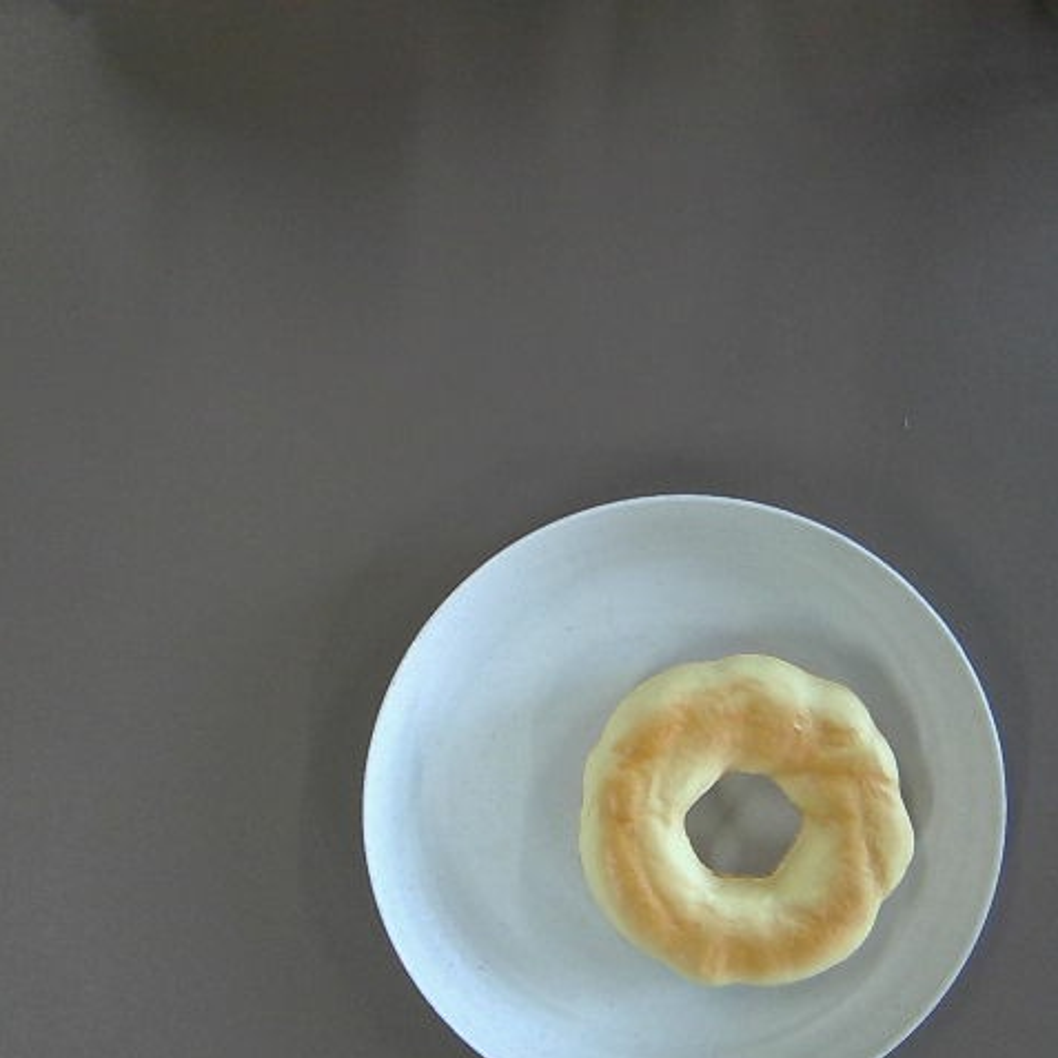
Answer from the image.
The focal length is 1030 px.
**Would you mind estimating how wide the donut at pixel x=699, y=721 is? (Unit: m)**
I'd estimate 0.095 m.

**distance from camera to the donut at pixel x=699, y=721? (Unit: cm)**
The depth is 30.2 cm.

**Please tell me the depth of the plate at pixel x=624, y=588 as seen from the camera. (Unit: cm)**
That's 32.5 cm.

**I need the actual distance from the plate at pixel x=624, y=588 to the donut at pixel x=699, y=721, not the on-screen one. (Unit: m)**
My estimate is 0.048 m.

